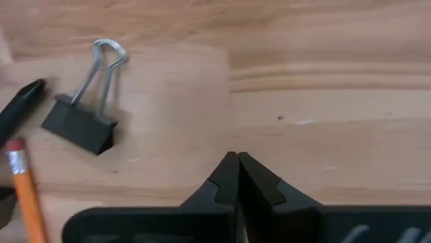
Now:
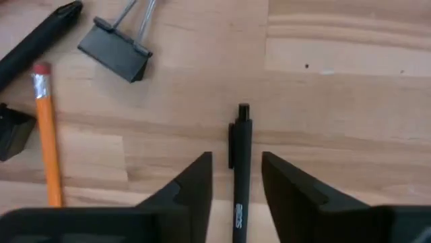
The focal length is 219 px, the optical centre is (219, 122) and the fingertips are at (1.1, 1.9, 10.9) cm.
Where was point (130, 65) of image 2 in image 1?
[95, 136]
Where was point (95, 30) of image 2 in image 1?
[57, 106]
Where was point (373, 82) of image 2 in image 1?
[358, 127]
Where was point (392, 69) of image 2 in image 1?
[377, 112]
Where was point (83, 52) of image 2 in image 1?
[48, 129]
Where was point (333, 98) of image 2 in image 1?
[315, 147]
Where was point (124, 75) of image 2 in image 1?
[90, 147]
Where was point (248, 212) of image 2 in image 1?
out of view
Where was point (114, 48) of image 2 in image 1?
[77, 122]
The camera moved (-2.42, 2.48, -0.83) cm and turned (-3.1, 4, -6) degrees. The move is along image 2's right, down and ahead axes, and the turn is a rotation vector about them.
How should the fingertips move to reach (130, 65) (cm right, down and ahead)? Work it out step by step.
In image 1: (95, 136)
Lens distortion: small
Without the rotation = (95, 136) rotated by (3.1, -4, 6) degrees = (74, 110)
Disparity in x = 74 - 130 = -56 px
Pixels from centre = 74 - 219 = -145 px
Depth = (focal length × move right - pixels from centre × move ahead) / disparity = (219 × (-2.42) - (-145) × (-0.83)) / (-56) = (-529.98 - 120.35) / (-56) = -650.33 / (-56) = 11.6 cm
Right of the camera = (x - centre x) × depth / focal length = (130 - 219) × 11.6 / 219 = -4.7 cm
Down from the camera = (y - centre y) × depth / focal length = (65 - 122) × 11.6 / 219 = -3.0 cm
From the fingertips = (right, down, depth) - fingertips = (-4.7, -3.0, 11.6) - (1.1, 1.9, 10.9) = (-5.8, -4.9, 0.7) cm
Between the fingers? no
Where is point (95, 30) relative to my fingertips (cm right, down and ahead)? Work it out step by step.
In image 1: (57, 106)
Lens distortion: small
Without the rotation = (57, 106) rotated by (3.1, -4, 6) degrees = (34, 74)
Disparity in x = 34 - 95 = -61 px
Pixels from centre = 34 - 219 = -185 px
Depth = (focal length × move right - pixels from centre × move ahead) / disparity = (219 × (-2.42) - (-185) × (-0.83)) / (-61) = (-529.98 - 153.55) / (-61) = -683.53 / (-61) = 11.2 cm
Right of the camera = (x - centre x) × depth / focal length = (95 - 219) × 11.2 / 219 = -6.3 cm
Down from the camera = (y - centre y) × depth / focal length = (30 - 122) × 11.2 / 219 = -4.7 cm
From the fingertips = (right, down, depth) - fingertips = (-6.3, -4.7, 11.2) - (1.1, 1.9, 10.9) = (-7.4, -6.6, 0.3) cm
Between the fingers? no
